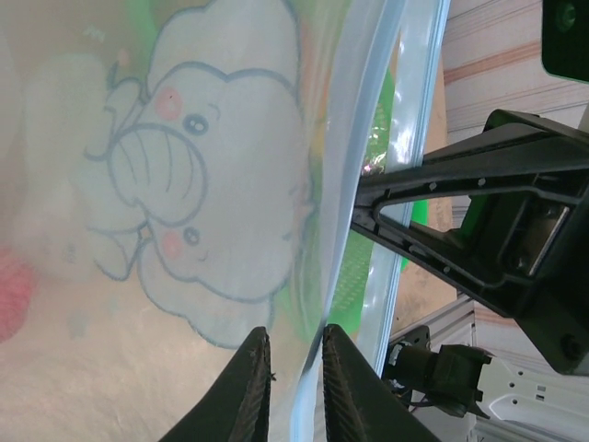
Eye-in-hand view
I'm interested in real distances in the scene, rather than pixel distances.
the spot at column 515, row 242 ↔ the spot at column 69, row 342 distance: 33 centimetres
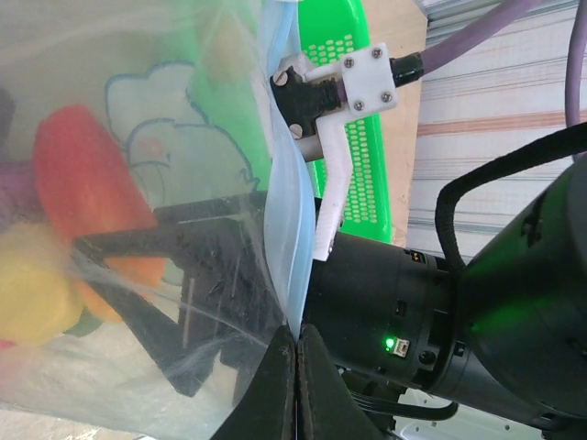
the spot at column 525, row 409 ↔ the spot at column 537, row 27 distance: 85 centimetres
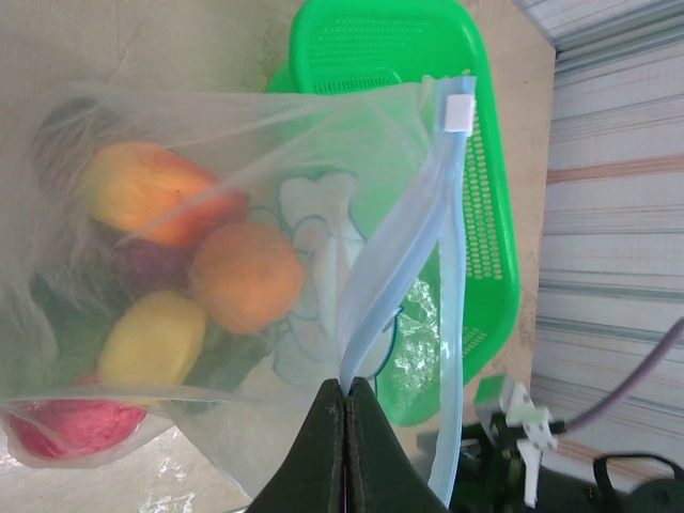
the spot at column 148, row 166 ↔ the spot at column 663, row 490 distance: 39 centimetres
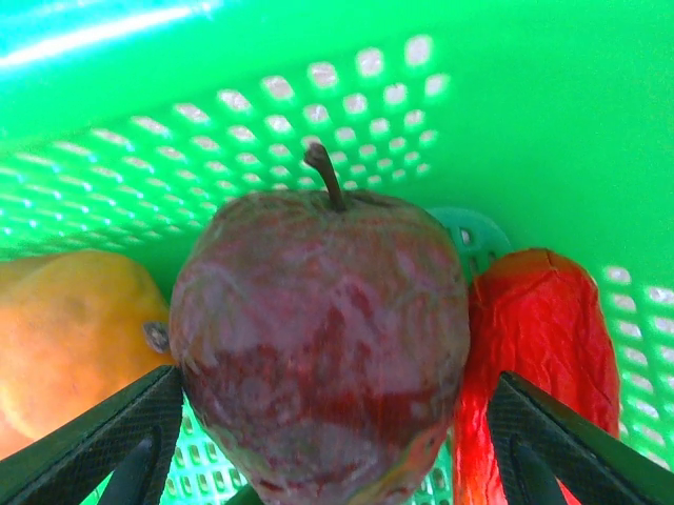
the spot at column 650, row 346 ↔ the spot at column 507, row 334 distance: 7 centimetres
